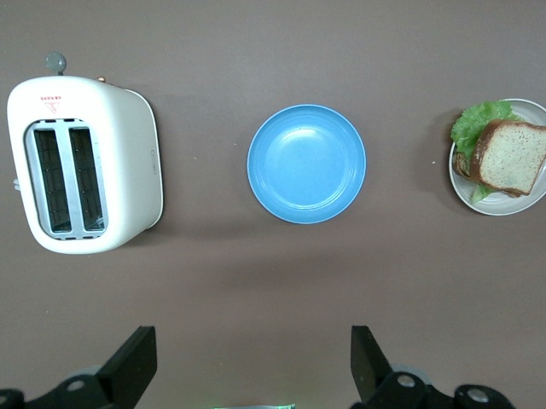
Check which is nearer my gripper tips — the blue plate @ (x=305, y=165) or the white toaster @ (x=84, y=134). white toaster
